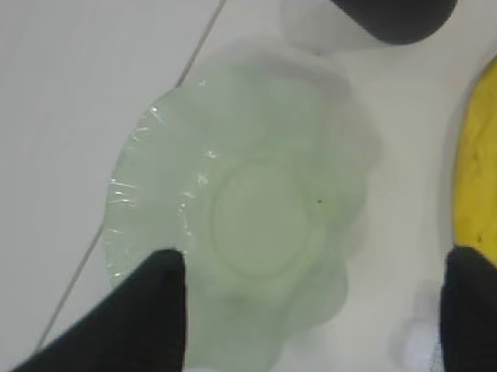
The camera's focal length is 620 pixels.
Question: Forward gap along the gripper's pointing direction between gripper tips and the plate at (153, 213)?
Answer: 34.7 centimeters

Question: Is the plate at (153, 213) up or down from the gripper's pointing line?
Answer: down

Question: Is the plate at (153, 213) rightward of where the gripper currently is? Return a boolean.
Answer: false

